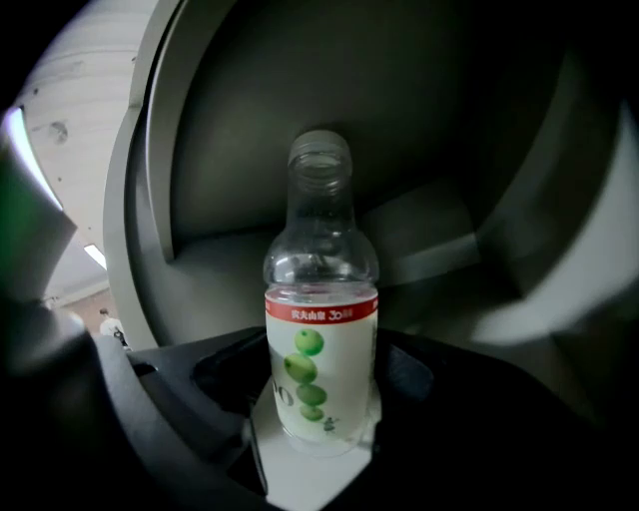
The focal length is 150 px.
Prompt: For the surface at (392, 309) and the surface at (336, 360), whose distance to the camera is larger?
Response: The surface at (392, 309).

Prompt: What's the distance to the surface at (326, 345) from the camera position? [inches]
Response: Roughly 2.2 in.

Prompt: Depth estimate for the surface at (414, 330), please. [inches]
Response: Roughly 7.0 in.

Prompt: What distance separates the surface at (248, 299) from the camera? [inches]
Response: Roughly 6.4 in.

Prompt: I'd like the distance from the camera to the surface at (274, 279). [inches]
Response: Roughly 2.6 in.

